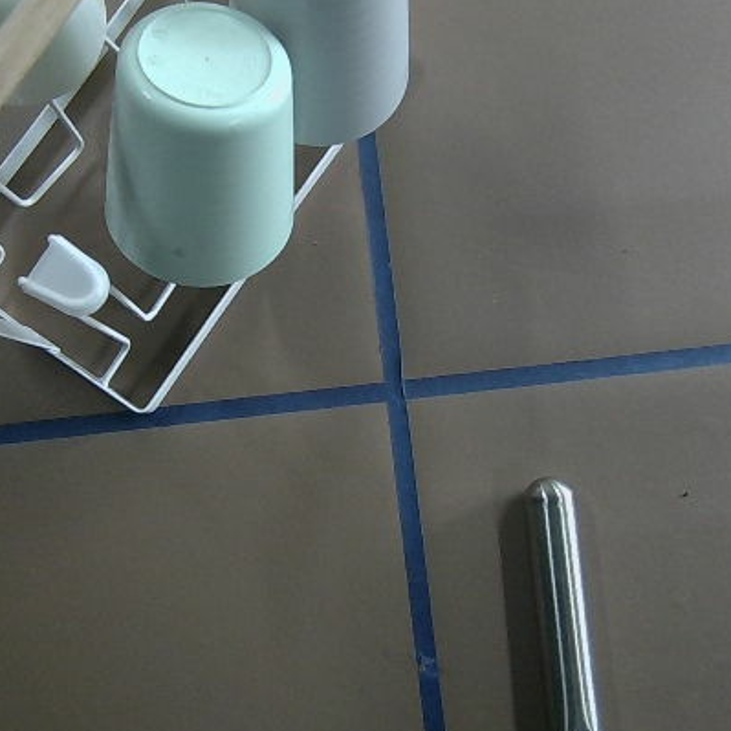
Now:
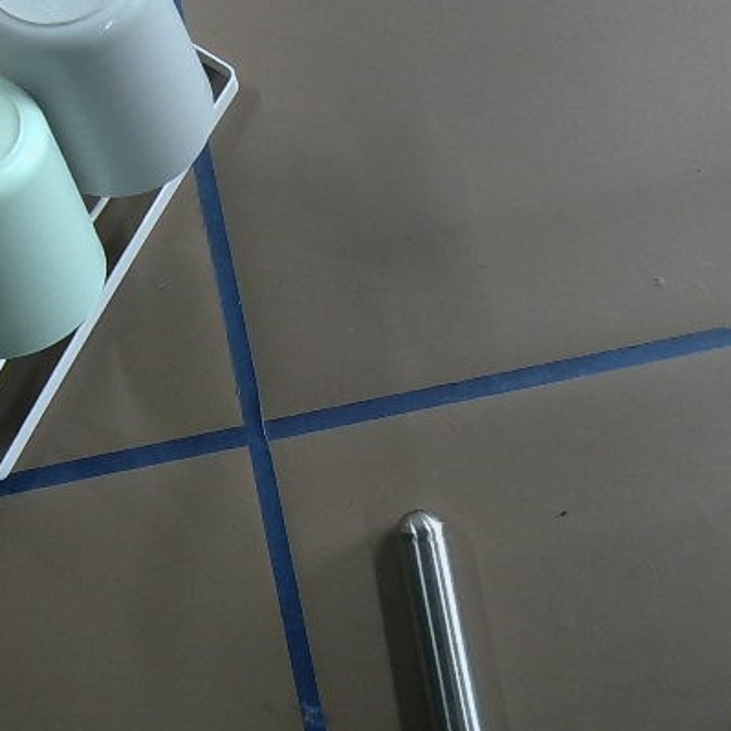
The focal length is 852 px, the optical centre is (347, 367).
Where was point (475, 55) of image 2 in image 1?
[633, 50]
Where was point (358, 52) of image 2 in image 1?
[521, 37]
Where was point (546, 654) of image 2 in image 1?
[657, 629]
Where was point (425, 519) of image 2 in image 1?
[556, 485]
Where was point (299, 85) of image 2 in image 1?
[463, 63]
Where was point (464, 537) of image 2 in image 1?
[587, 508]
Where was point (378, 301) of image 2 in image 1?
[522, 275]
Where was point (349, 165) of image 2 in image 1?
[504, 144]
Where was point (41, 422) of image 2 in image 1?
[191, 361]
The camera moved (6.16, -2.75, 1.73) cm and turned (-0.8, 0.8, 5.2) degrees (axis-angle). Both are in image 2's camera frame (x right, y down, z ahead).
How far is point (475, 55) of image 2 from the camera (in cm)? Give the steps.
Match in image 1: (633, 50)
Lens distortion: small
With the camera's turn undone = (633, 50) rotated by (0.8, -0.8, -5.2) degrees = (591, 14)
Shift in x = 591 - 475 = 116 px
Pixels from centre = 591 - 347 = 244 px
Depth = (focal length · move right - pixels from centre · move ahead) / shift = (852 · 6.16 - 244 · 1.73) / 116 = (5248.32 - 422.12) / 116 = 4826.2 / 116 = 41.6 cm
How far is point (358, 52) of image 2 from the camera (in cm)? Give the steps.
Match in image 1: (521, 37)
Lens distortion: small
With the camera's turn undone = (521, 37) rotated by (0.8, -0.8, -5.2) degrees = (478, 10)
Shift in x = 478 - 358 = 120 px
Pixels from centre = 478 - 347 = 131 px
Depth = (focal length · move right - pixels from centre · move ahead) / shift = (852 · 6.16 - 131 · 1.73) / 120 = (5248.32 - 226.63) / 120 = 5021.69 / 120 = 41.8 cm
